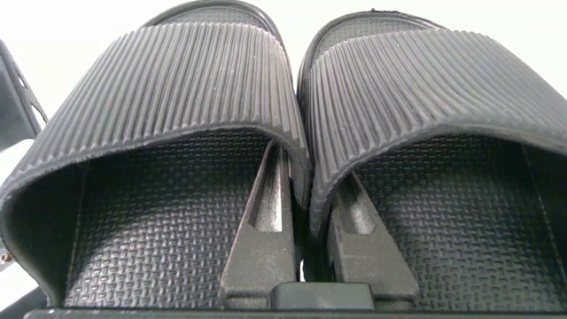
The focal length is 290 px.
| estimated depth of point (231, 159) (centimetres) | 11.1 |
| range to point (494, 19) (centimetres) | 28.0 |
| Distance (point (231, 159), point (494, 19)) (centimetres) | 31.4 |
